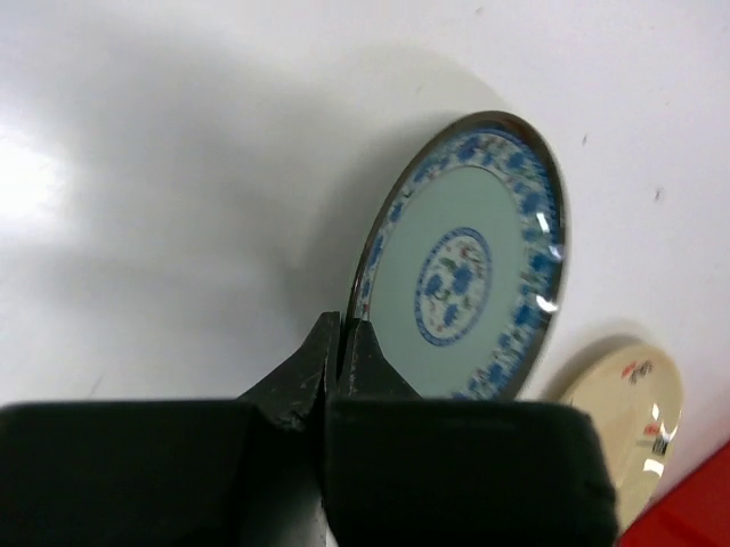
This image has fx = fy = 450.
Question: Guess how far pixel [258, 112] is from the lens.
Answer: About 16 centimeters.

Question: Guess how far pixel [540, 187] is from the lens.
Answer: About 20 centimeters.

Question: Guess how far pixel [489, 210] is from the lens.
Answer: About 20 centimeters.

Question: Guess how far pixel [245, 30] is from the lens.
Answer: About 15 centimeters.

Question: Guess how far pixel [257, 210] is from the lens.
Answer: About 17 centimeters.

Question: Guess how far pixel [25, 211] is from the lens.
Answer: About 14 centimeters.

Question: What is the direct line distance between pixel [132, 348] and pixel [540, 187]?
Answer: About 18 centimeters.

Question: What distance is pixel [132, 348] from the camera at?
Answer: About 16 centimeters.

